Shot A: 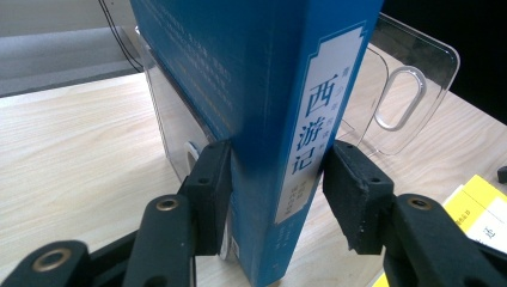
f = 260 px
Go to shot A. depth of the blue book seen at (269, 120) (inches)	3
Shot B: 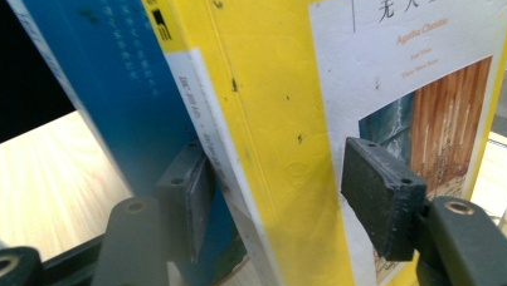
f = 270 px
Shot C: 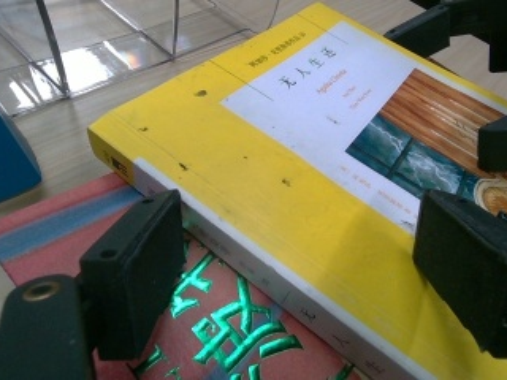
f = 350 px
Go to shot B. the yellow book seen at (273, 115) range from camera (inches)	3
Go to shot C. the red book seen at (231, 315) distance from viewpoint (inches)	4
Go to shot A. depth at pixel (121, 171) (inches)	11
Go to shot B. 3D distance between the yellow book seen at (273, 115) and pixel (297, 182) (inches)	1
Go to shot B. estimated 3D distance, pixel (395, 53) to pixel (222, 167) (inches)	3
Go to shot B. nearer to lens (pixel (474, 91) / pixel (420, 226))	pixel (420, 226)
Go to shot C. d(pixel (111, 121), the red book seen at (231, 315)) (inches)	3
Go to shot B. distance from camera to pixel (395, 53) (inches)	4
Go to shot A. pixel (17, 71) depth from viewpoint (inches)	49
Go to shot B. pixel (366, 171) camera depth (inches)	3
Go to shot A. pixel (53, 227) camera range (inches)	9
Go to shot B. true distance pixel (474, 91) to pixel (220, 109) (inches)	5
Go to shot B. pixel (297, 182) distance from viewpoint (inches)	3
